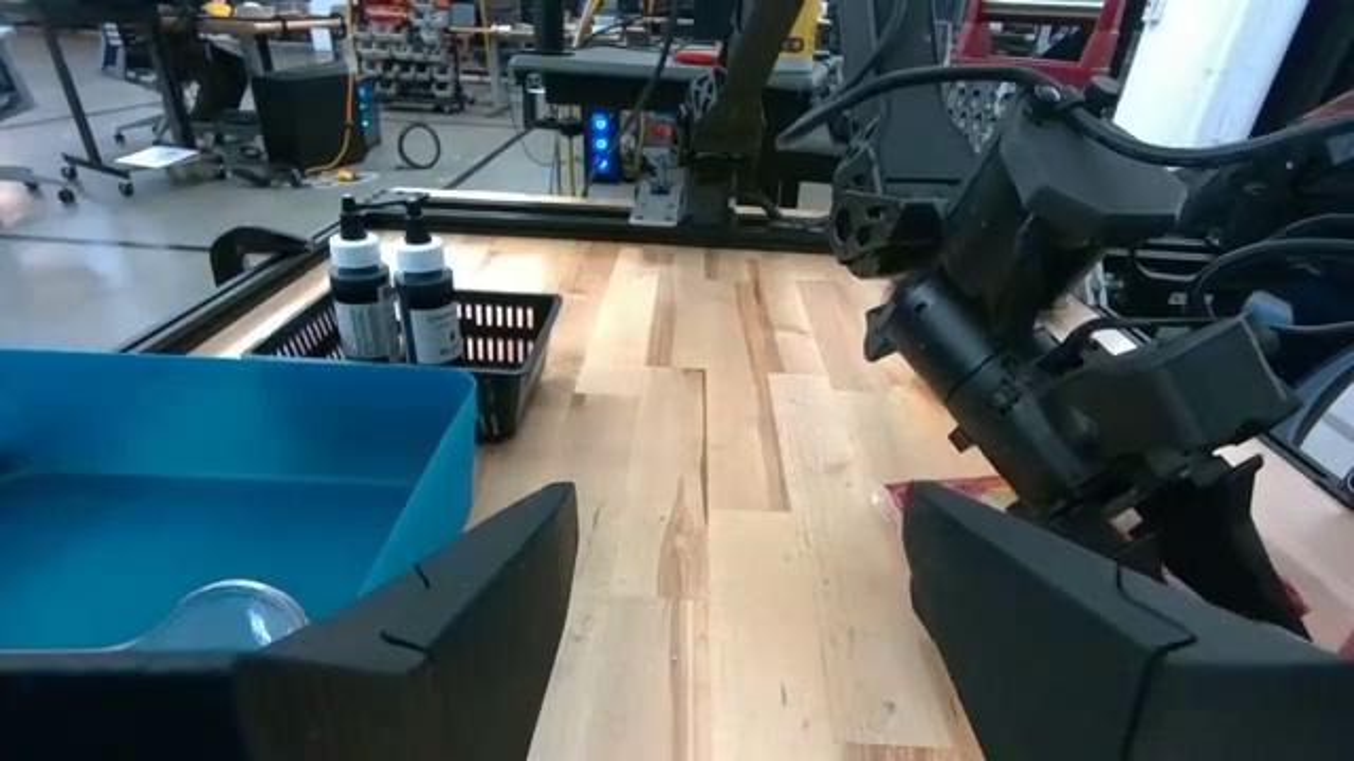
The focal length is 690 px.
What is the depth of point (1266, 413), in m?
0.23
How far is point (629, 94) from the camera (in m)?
1.05
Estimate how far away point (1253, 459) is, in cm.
27.0
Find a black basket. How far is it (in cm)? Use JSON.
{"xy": [504, 318], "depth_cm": 45.6}
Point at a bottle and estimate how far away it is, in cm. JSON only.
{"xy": [360, 273], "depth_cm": 40.0}
